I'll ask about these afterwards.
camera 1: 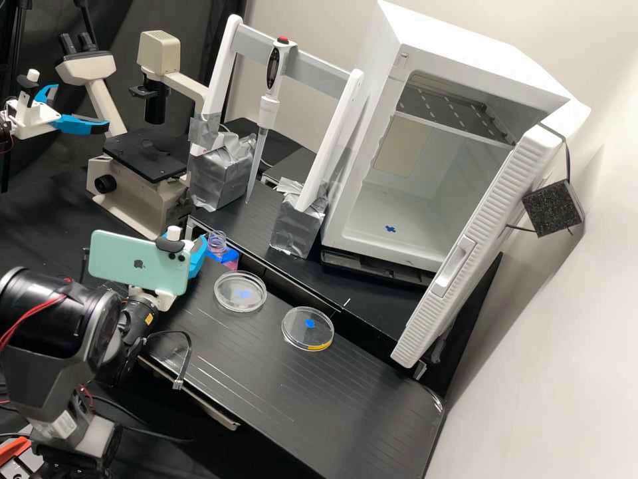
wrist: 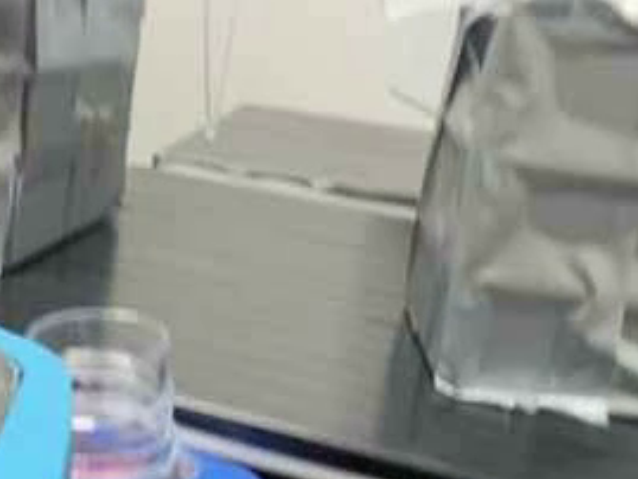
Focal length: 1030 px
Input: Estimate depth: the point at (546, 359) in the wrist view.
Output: The z-distance from the camera to the point at (546, 359) in the wrist view is 31.7 centimetres.
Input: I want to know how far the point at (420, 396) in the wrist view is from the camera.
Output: The depth at the point at (420, 396) in the wrist view is 31.4 centimetres.
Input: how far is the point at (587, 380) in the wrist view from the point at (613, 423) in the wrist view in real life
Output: The distance of the point at (613, 423) in the wrist view from the point at (587, 380) in the wrist view is about 1.4 centimetres.
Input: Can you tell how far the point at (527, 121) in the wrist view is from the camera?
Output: As far as I can tell, the point at (527, 121) in the wrist view is 29.8 centimetres from the camera.
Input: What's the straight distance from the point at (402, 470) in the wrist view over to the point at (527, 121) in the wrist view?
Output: The Euclidean distance from the point at (402, 470) in the wrist view to the point at (527, 121) in the wrist view measures 10.2 centimetres.
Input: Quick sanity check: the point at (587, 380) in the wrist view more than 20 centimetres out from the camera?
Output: yes
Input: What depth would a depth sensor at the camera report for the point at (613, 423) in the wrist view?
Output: The picture puts the point at (613, 423) in the wrist view at a depth of 31.7 centimetres.
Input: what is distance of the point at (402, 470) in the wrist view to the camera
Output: The z-distance from the camera to the point at (402, 470) in the wrist view is 27.0 centimetres.
